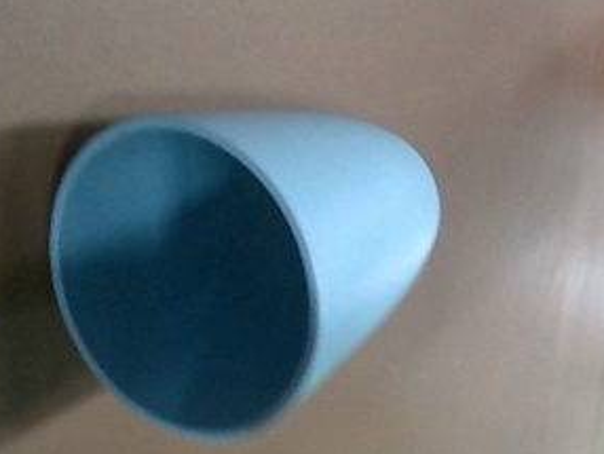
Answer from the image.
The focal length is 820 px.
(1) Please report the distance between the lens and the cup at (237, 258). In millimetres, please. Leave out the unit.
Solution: 257
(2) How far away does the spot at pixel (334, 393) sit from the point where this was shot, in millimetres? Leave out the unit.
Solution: 353
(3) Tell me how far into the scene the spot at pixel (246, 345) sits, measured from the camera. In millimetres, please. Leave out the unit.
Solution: 236
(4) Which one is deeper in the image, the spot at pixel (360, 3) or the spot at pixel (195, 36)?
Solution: spot at pixel (360, 3)
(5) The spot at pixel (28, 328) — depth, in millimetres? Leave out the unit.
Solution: 214
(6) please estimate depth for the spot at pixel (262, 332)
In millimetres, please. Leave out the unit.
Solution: 239
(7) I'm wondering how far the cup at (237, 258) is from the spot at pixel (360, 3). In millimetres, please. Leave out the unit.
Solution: 112
